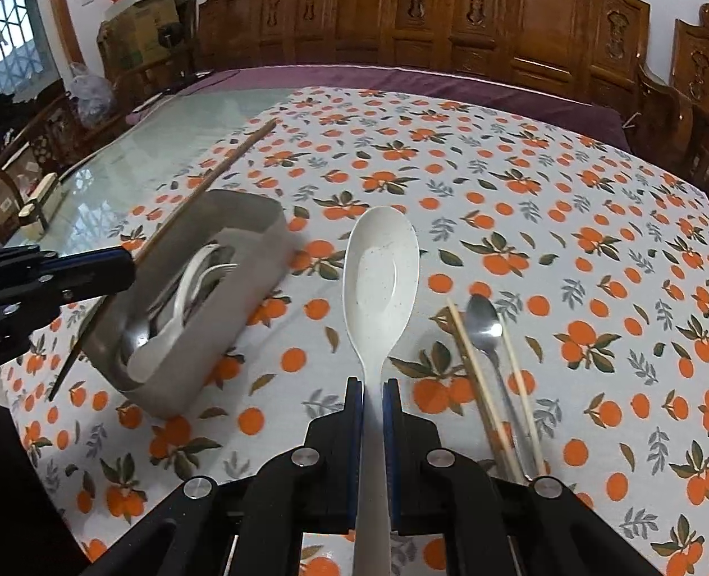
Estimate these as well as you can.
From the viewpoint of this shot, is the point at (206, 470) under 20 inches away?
Yes.
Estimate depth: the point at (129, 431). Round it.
~9 inches.
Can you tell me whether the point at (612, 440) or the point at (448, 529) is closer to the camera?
The point at (448, 529).
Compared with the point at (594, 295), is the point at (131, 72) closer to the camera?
No.
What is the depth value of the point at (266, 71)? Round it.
~50 inches.
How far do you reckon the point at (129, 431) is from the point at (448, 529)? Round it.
~11 inches.
